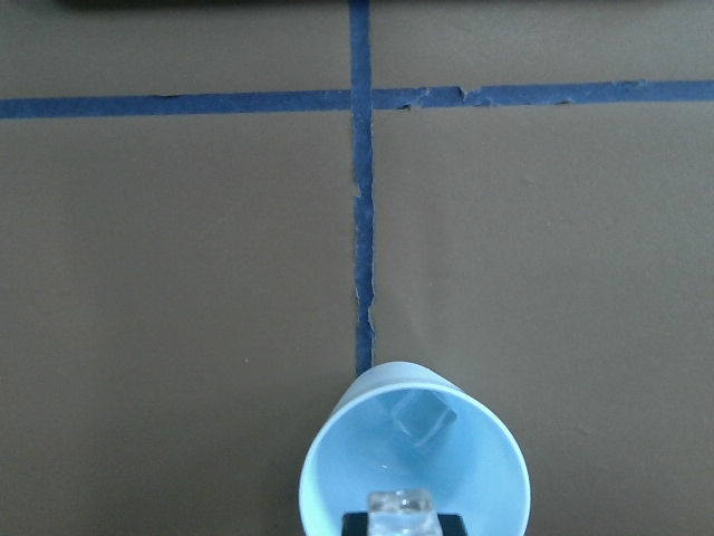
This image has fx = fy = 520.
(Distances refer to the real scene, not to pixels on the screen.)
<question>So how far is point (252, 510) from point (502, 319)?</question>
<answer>15.6 centimetres</answer>
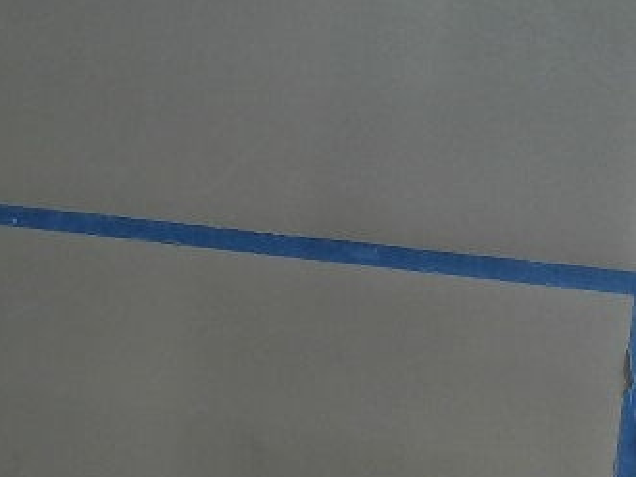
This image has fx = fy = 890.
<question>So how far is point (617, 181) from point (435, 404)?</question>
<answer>12.4 centimetres</answer>
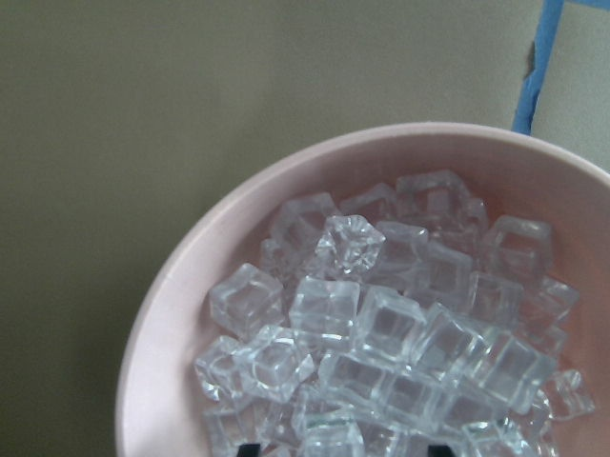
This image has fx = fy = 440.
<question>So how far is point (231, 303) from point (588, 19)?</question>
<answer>22.8 centimetres</answer>
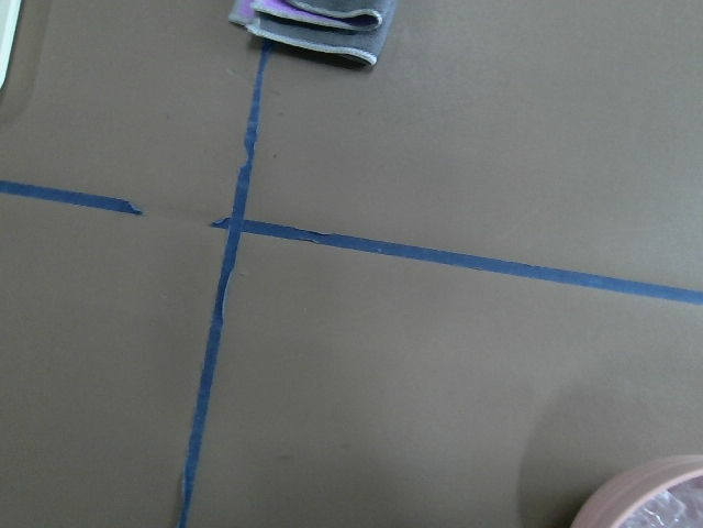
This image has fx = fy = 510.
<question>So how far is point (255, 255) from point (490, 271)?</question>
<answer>18.3 centimetres</answer>
